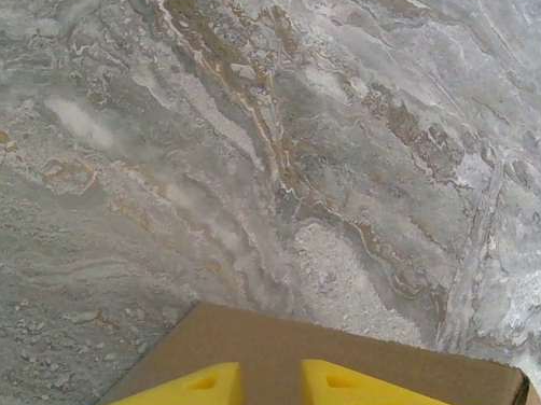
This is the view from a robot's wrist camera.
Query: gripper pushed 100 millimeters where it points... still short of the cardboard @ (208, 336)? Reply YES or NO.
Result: NO
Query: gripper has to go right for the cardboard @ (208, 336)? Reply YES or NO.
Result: NO
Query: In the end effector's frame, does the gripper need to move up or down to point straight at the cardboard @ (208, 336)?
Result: down
